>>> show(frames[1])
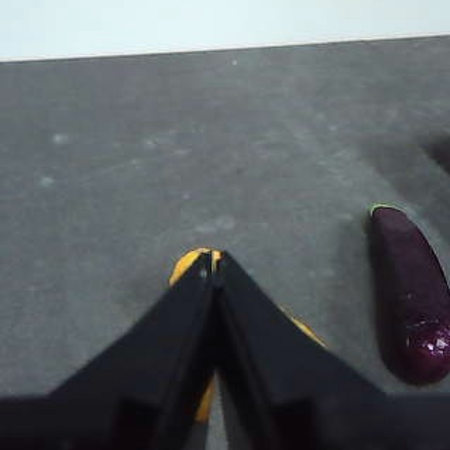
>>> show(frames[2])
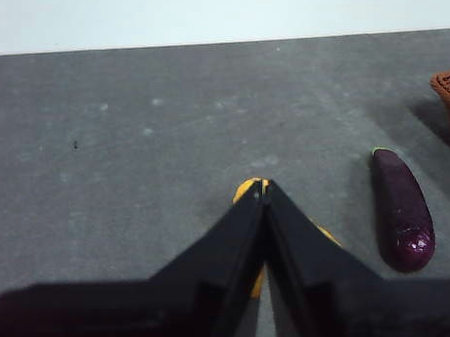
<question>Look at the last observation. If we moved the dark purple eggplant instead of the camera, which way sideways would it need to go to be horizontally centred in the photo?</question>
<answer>left</answer>
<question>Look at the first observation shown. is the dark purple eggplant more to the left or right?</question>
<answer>right</answer>
